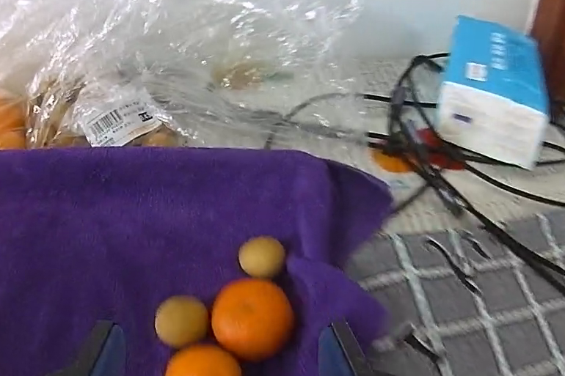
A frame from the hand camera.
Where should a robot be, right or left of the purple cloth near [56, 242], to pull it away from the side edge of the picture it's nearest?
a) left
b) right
b
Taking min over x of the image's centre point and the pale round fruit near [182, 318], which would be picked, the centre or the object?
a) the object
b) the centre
a
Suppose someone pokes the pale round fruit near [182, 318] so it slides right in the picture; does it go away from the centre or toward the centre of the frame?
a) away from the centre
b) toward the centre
b
